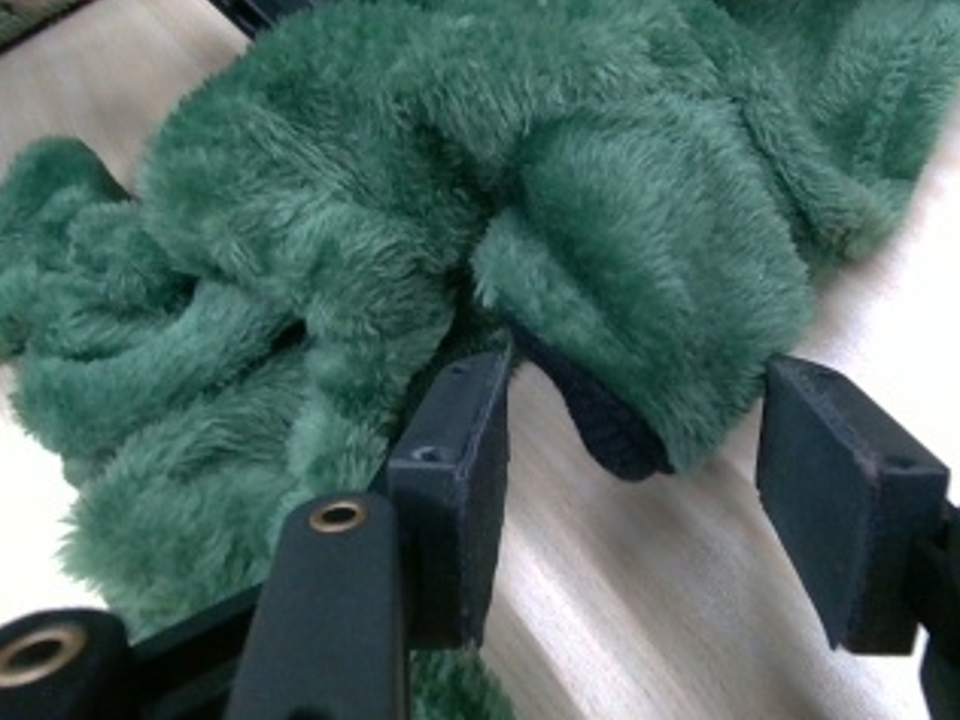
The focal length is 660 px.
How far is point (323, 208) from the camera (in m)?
0.116
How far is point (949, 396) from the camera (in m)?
0.125
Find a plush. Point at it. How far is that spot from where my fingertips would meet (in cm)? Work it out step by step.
Where the fingertips would meet: pixel (622, 393), depth ≈ 11.2 cm
Plush: pixel (572, 171), depth ≈ 11.1 cm
Ahead = object depth − fingertip depth = 11.1 − 11.2 = -0.1 cm
Right of the fingertips ≈ -0.8 cm
Down from the fingertips ≈ -3.7 cm
Distance = √(ahead² + right² + down²) = √((-0.1)² + (-0.8)² + (-3.7)²) = 3.8 cm
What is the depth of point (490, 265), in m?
0.107
